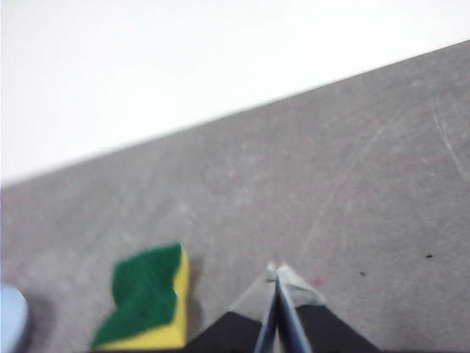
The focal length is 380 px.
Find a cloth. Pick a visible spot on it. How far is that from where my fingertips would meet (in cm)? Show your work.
Where the fingertips would meet: pixel (277, 276), depth ≈ 13.4 cm
Cloth: pixel (145, 296), depth ≈ 31.1 cm
Ahead = object depth - fingertip depth = 31.1 - 13.4 = 17.7 cm
Right of the fingertips ≈ -10.8 cm
Down from the fingertips ≈ 5.0 cm
Distance = √(ahead² + right² + down²) = √(17.7² + (-10.8)² + 5.0²) = 21.3 cm
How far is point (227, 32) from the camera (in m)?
0.691
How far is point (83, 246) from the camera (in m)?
0.483
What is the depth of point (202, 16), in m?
0.675
